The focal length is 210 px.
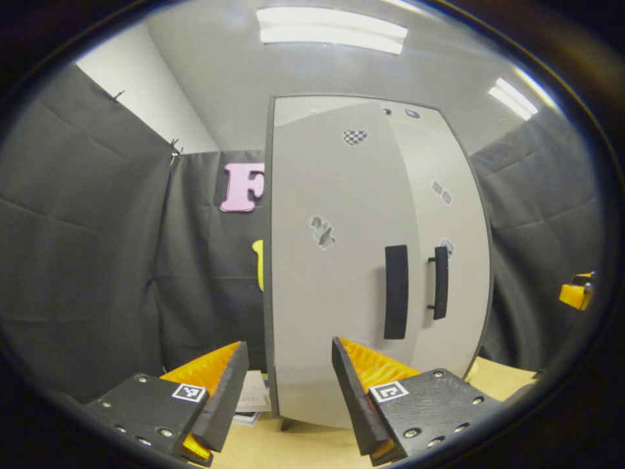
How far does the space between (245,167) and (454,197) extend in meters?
1.01

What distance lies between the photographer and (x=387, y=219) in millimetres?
285

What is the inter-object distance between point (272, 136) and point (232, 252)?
69.2 cm

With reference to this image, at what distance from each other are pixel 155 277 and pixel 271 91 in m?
2.00

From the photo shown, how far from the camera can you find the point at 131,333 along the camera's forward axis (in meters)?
0.58

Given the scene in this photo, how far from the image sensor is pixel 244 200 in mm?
1005

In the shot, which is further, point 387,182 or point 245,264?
point 245,264

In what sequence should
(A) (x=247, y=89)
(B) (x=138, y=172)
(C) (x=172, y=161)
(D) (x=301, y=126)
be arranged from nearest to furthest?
1. (D) (x=301, y=126)
2. (B) (x=138, y=172)
3. (C) (x=172, y=161)
4. (A) (x=247, y=89)

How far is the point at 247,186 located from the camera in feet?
3.35

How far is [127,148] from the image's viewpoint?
0.62 metres

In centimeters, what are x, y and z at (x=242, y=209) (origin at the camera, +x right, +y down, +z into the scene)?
(-34.8, -14.4, 99.4)

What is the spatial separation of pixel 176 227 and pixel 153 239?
13.9 cm

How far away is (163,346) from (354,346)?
1153mm

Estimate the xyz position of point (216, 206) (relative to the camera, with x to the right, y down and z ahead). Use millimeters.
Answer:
(-482, -166, 966)

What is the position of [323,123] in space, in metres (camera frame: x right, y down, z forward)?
(0.028, -0.245, 0.355)

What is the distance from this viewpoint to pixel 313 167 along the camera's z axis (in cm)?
35.2

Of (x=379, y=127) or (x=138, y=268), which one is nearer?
(x=379, y=127)

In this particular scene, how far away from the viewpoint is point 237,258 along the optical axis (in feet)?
3.06

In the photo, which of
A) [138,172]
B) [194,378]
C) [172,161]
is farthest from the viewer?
[172,161]

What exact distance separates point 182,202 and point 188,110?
59.21 inches

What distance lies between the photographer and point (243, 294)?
89.8cm

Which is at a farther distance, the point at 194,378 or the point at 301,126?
the point at 301,126

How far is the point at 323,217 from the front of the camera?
0.33 meters
